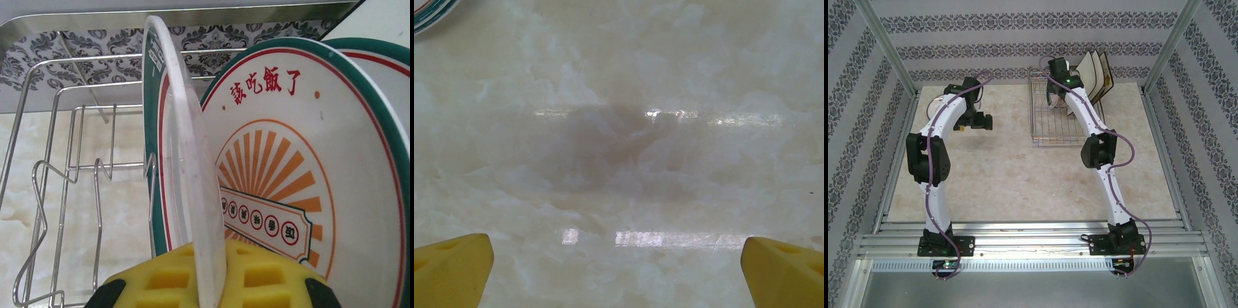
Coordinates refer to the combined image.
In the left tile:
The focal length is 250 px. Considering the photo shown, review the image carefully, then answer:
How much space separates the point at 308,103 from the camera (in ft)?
0.370

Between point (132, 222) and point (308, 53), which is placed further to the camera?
point (132, 222)

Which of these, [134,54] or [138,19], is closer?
[138,19]

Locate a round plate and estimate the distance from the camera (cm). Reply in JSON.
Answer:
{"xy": [186, 161], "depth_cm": 6.3}

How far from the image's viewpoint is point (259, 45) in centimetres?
13.6

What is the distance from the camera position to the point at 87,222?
23.2cm

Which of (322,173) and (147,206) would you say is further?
(147,206)

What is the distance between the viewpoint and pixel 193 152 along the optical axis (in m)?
0.063

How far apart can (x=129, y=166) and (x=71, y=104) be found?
9.2 centimetres

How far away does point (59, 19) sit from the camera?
175 millimetres

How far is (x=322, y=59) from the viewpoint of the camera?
0.100m

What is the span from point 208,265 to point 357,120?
70 millimetres

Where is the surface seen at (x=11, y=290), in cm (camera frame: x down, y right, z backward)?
(11.3, -16.4, -21.1)

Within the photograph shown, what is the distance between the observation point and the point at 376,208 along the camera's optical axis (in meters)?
0.081

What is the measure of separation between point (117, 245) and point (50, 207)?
7.5cm

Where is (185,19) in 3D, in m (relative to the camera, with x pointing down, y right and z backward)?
(-0.100, -0.014, -0.183)

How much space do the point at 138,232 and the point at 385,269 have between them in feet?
0.640

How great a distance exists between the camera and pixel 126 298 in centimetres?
5.6
